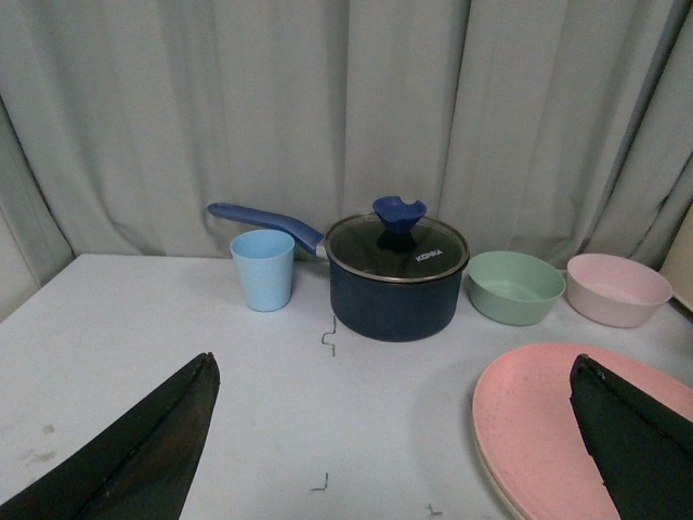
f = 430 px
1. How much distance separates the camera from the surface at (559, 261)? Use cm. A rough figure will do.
Roughly 63 cm.
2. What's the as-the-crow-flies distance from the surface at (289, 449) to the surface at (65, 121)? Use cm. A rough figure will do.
approx 46 cm
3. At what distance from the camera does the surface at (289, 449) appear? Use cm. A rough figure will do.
Looks like 38 cm.
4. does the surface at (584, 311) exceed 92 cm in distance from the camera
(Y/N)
N
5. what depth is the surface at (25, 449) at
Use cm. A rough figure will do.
It's about 37 cm away.
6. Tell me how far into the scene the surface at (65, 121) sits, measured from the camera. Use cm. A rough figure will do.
52 cm or so.
